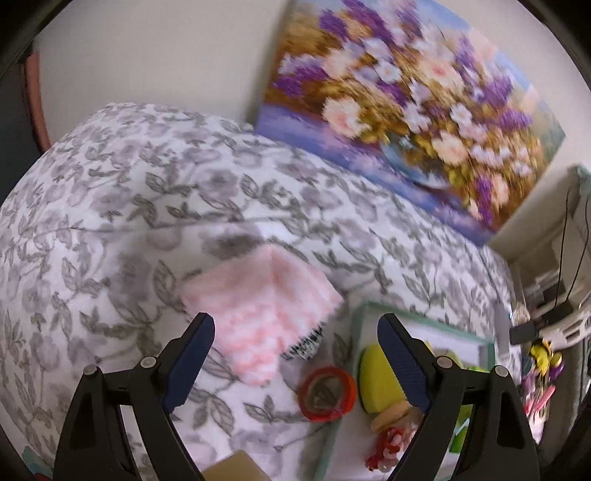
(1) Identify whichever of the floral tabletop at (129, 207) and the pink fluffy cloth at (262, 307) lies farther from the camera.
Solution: The floral tabletop
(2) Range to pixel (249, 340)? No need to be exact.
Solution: ~162 millimeters
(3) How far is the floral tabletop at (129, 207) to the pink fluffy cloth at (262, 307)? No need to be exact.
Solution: ~239 millimeters
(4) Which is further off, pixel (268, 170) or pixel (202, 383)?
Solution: Pixel (268, 170)
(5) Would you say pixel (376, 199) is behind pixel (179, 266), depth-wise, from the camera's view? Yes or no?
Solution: Yes
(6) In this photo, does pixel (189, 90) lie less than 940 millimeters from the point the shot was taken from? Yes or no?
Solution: Yes
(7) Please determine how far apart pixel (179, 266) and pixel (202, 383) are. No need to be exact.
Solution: ~128 millimeters
